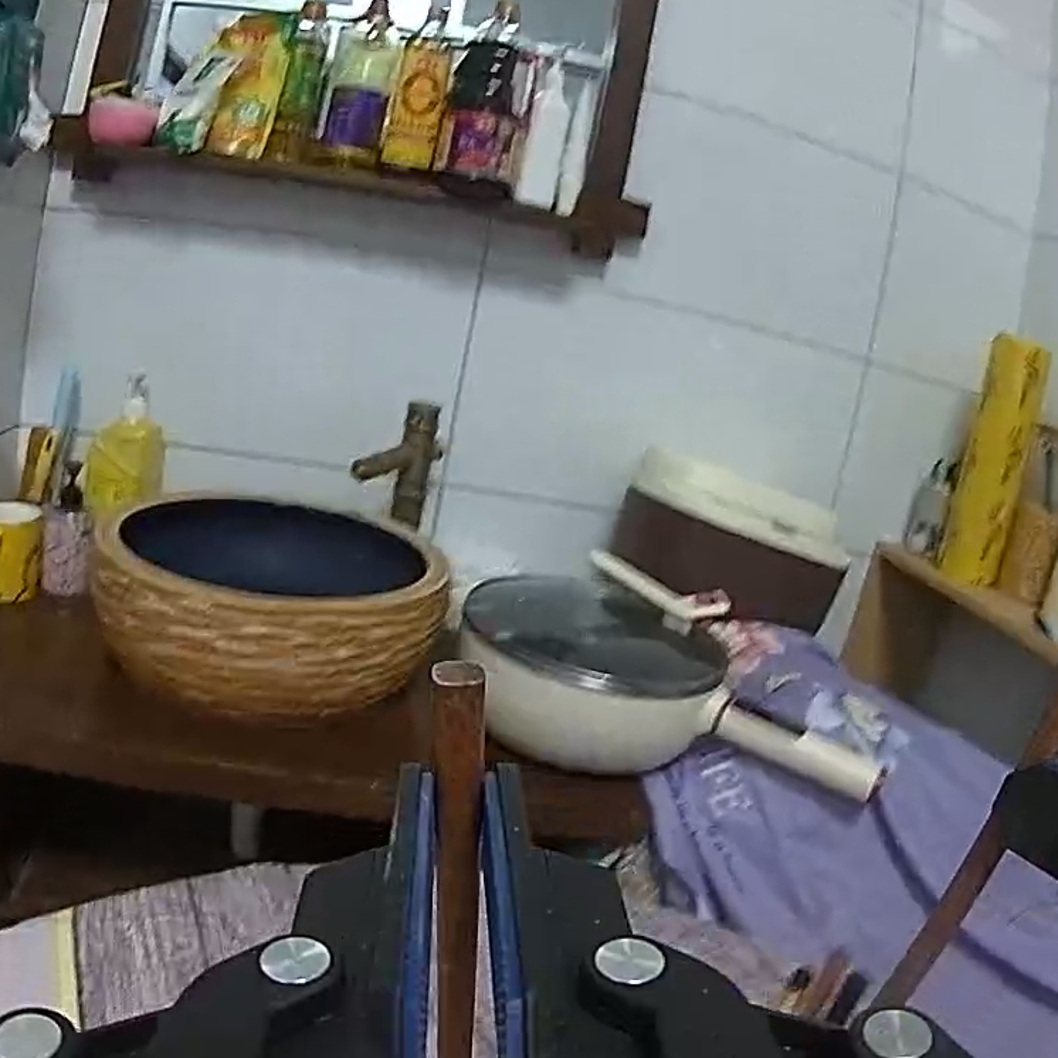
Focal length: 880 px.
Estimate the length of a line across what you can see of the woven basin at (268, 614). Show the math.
Physical span ~ 34.4 cm
Edge pixels: (92, 599), (443, 624)
Span in pixels = sqrt((443 - 92)**2 + (624 - 599)**2) = 352 px
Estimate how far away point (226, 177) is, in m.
1.014
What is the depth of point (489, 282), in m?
1.092
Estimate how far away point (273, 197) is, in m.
1.029
